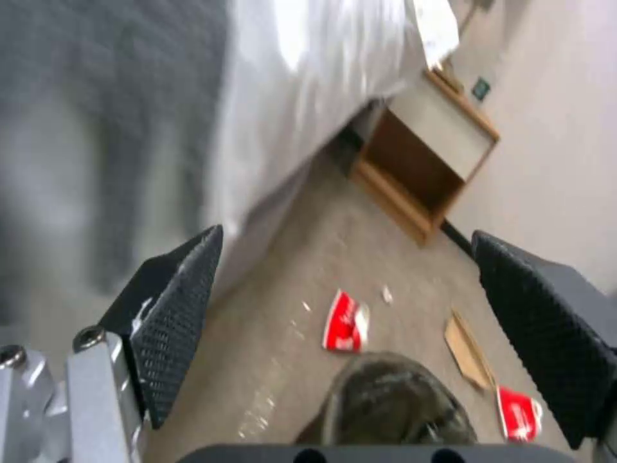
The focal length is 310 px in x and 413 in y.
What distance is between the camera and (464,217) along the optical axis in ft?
4.789

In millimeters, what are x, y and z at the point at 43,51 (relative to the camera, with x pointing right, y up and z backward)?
(-67, 34, -78)

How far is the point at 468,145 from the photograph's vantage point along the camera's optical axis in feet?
3.502

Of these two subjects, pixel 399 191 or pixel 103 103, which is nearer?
pixel 103 103

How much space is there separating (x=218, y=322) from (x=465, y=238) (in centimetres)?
130.5

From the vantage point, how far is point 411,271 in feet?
3.674

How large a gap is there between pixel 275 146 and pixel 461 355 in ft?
2.992

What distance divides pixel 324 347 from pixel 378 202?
697mm

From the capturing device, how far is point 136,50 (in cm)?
10.0

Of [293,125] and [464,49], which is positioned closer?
[293,125]

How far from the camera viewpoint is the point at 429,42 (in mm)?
813

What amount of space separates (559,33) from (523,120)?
9.56 inches

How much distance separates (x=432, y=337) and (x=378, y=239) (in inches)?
12.07

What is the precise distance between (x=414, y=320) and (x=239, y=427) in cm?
62.6

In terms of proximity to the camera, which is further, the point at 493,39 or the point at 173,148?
the point at 493,39

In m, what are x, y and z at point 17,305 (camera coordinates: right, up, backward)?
(-0.095, -0.018, -0.102)

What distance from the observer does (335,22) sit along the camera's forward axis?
28.2 cm

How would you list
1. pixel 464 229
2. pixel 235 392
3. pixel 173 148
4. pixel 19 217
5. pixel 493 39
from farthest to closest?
pixel 464 229 → pixel 493 39 → pixel 235 392 → pixel 173 148 → pixel 19 217

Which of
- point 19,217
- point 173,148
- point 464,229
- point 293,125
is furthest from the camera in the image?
point 464,229

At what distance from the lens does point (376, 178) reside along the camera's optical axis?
1280 mm

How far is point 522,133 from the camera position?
4.129 feet

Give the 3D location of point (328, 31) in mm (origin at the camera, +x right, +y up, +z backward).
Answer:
(19, 131, -271)

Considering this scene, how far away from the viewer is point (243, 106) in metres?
0.168
